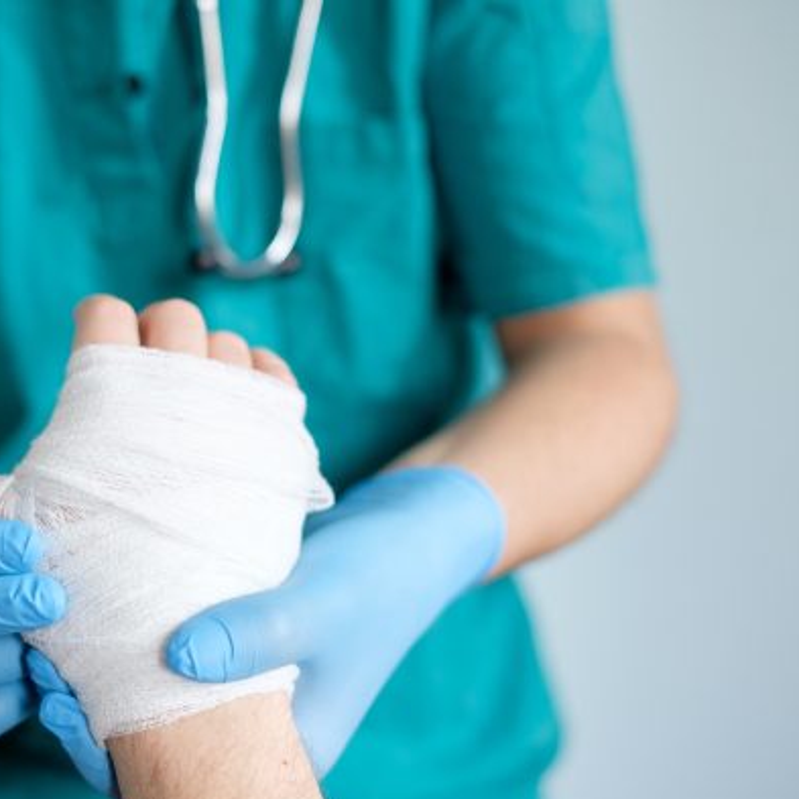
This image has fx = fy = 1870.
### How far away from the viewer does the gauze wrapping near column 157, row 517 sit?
0.667 meters.

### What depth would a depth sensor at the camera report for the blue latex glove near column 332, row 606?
0.707 meters.

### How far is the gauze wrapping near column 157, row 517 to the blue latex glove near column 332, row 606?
0.083 meters.

